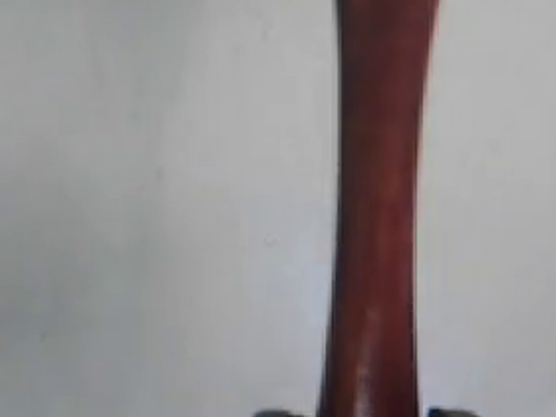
Prompt: Tell me the distance from the camera to the surface at (271,225).
Response: It's 0.301 m away.

Prompt: Please estimate how far the surface at (122,412) lies from the surface at (402,136).
Response: The distance is about 0.274 m.

Prompt: Can you tell how far the point at (386,84) is from the camera?
Response: 0.093 m, roughly.

Prompt: Check which of the surface at (122,412) and the surface at (334,58) is farther from the camera.
Response: My answer is the surface at (122,412).

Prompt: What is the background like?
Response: It is a plain, pale grey or off-white surface.

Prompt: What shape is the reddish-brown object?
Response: Long and narrow, with gently curved sides

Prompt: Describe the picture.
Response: A blurry close-up shows a glossy reddish-brown object, like a handle, running from top to bottom in front of a plain pale surface, with dark tips at the bottom edge.

